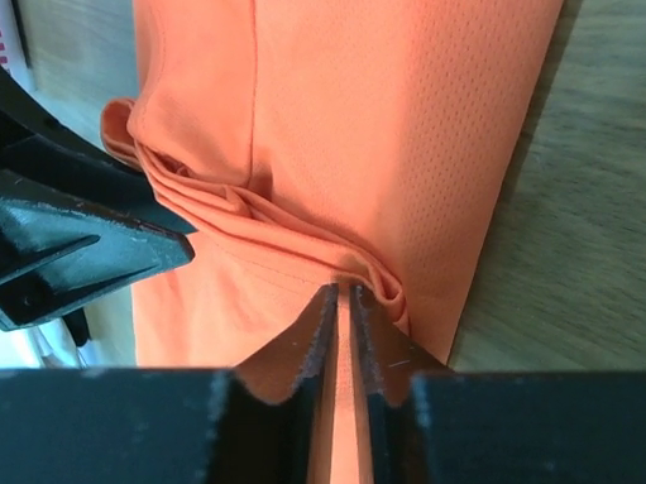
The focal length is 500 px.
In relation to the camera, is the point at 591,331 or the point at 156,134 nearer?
the point at 591,331

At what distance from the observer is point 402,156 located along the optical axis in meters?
0.138

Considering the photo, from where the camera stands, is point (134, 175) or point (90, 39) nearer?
point (134, 175)

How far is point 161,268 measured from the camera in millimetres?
215

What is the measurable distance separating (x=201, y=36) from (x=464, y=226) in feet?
0.415

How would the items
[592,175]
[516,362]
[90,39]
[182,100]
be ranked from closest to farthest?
[592,175], [516,362], [182,100], [90,39]

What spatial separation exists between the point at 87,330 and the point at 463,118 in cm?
57.9

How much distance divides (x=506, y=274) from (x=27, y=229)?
0.195 m

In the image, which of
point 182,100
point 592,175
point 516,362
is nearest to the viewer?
point 592,175

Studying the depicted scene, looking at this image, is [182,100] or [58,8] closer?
[182,100]

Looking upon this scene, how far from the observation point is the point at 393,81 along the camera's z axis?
5.23 inches

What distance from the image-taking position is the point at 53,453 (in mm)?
35

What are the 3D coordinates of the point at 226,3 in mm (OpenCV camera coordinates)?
(-36, -91, 178)

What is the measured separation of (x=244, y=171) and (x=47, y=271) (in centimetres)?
10.5

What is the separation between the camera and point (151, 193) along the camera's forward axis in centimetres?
22.1

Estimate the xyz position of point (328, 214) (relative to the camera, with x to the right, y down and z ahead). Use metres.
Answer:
(0.002, -0.011, 0.169)

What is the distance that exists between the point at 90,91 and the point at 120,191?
6.30 inches

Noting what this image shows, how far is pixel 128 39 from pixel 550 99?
23.7cm

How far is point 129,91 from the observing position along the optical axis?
0.930 feet

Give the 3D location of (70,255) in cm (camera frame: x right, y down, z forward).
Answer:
(-11.2, 0.6, 21.4)

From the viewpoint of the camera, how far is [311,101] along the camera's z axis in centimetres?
16.2

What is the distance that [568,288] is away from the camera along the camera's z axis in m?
0.123

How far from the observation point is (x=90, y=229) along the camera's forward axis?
204mm
